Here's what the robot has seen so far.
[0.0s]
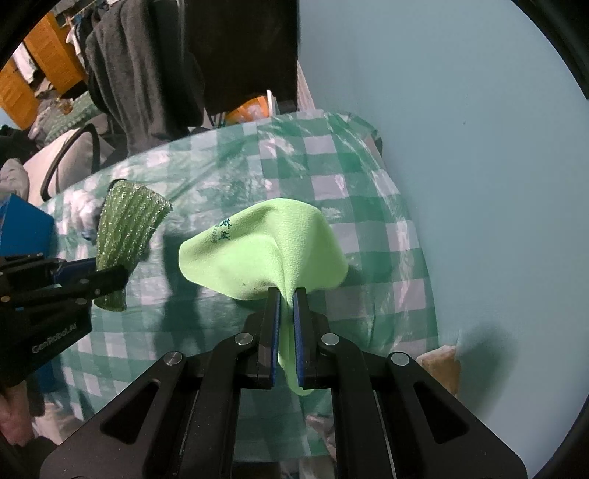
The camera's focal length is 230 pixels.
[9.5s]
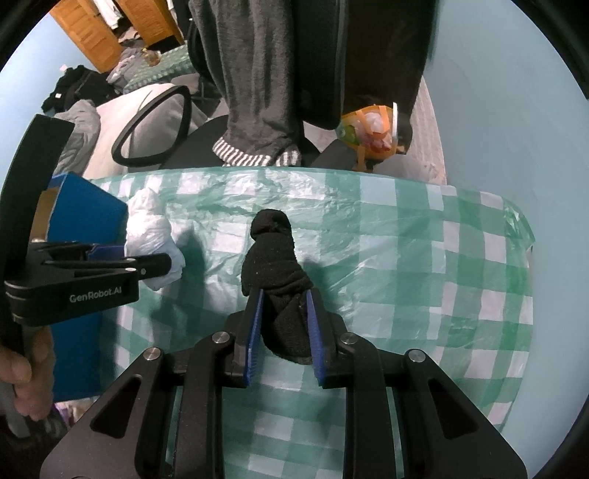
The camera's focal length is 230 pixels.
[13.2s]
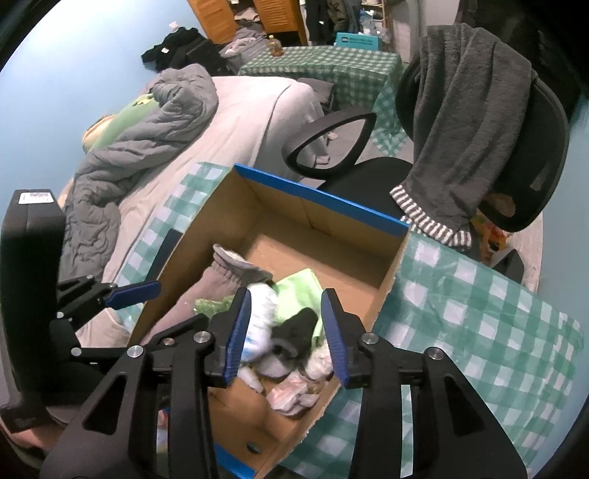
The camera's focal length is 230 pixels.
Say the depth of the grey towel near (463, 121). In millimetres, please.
329 mm
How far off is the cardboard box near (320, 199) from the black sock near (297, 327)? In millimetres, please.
139 mm
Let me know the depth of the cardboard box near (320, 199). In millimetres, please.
236 mm
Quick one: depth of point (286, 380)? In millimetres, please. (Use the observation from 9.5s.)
172 mm
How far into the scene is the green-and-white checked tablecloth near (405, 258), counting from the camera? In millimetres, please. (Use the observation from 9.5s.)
181 mm
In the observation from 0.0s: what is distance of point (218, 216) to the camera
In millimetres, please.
225 mm
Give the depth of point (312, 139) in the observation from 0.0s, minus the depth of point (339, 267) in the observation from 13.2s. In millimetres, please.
-52 mm
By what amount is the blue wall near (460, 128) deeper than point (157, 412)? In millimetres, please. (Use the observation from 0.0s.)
81 mm
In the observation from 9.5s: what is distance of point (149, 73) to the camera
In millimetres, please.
1152 mm
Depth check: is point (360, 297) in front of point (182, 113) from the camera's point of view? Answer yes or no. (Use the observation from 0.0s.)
Yes
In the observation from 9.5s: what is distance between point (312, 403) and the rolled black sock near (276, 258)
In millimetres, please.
140 mm
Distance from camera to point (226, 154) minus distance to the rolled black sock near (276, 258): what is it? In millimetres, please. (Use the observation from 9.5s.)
395 mm
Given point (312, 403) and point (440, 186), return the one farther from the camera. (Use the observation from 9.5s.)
Point (440, 186)
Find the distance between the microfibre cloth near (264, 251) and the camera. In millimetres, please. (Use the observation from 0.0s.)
130 mm
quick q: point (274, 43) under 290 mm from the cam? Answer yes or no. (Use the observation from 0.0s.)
No
